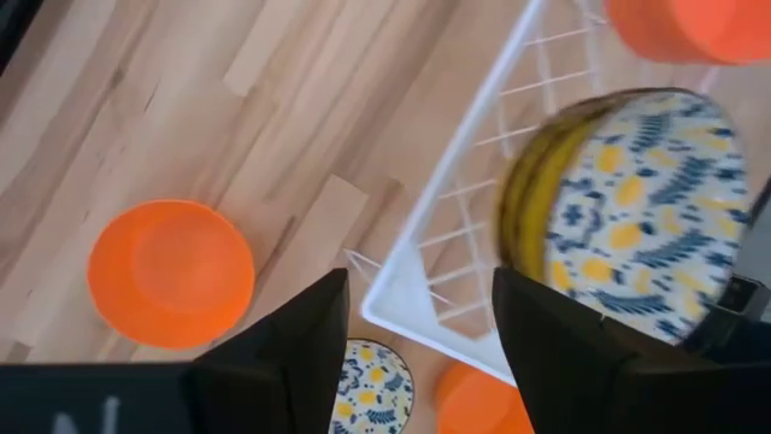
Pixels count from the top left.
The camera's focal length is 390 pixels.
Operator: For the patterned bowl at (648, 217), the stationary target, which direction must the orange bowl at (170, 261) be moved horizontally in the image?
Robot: right
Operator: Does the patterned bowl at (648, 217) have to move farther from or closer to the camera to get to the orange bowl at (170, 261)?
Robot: farther
